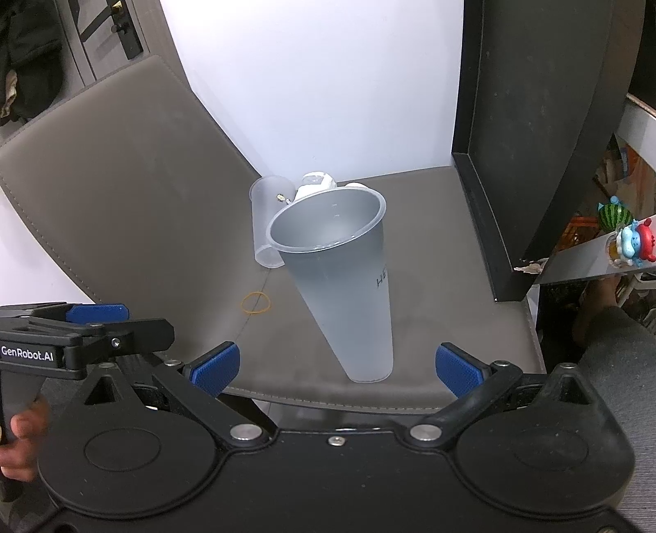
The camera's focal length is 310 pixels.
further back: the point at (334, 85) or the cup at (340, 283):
the point at (334, 85)
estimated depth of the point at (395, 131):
51.3cm
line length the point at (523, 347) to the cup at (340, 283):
23.1cm
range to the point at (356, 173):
59.4cm
